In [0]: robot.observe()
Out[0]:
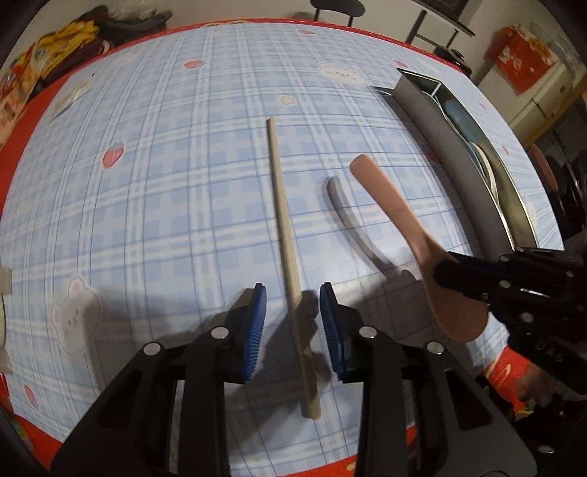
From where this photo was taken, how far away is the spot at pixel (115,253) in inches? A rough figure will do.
5 inches
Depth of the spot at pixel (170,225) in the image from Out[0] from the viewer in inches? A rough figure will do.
5 inches
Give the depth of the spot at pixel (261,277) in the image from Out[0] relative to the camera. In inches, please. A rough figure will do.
5 inches
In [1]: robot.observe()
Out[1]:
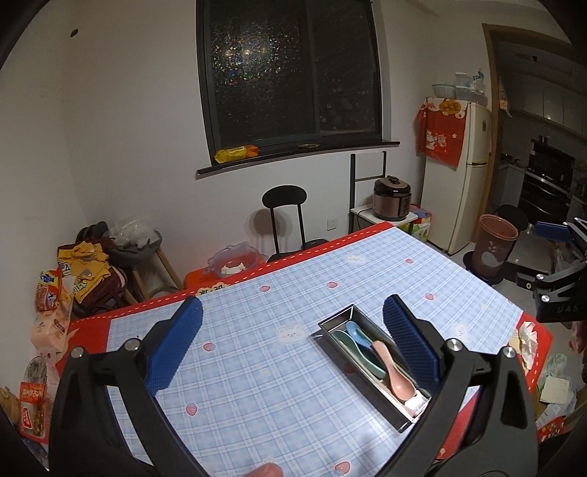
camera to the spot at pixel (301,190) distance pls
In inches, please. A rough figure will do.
48 inches
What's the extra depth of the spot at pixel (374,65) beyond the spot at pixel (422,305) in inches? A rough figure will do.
36 inches
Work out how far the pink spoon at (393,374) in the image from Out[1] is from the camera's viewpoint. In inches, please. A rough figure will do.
13 inches
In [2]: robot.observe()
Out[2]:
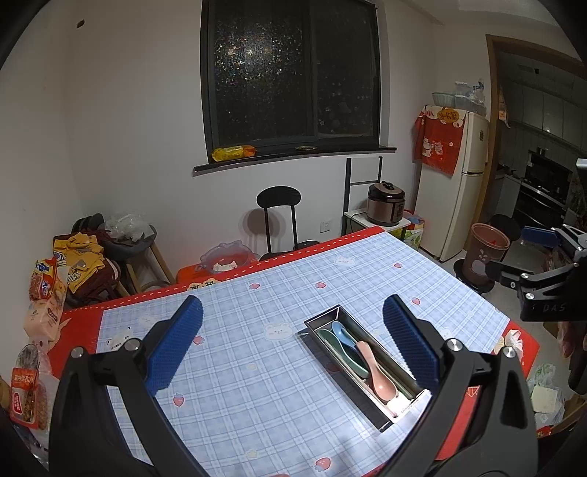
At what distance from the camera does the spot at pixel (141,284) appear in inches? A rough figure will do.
48 inches
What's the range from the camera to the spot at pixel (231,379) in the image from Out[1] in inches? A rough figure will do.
15 inches
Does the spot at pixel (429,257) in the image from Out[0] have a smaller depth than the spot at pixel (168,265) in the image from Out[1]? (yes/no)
yes
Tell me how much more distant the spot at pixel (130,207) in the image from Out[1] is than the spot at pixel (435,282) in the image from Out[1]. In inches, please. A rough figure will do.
19 inches
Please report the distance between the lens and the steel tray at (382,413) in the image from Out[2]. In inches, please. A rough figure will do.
11 inches
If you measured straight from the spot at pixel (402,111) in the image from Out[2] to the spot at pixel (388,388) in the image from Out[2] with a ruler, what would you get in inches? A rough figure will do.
79 inches
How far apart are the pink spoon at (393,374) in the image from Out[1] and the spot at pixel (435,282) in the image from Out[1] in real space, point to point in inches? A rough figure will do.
13 inches
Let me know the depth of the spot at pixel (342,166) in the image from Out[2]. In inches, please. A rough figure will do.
62 inches
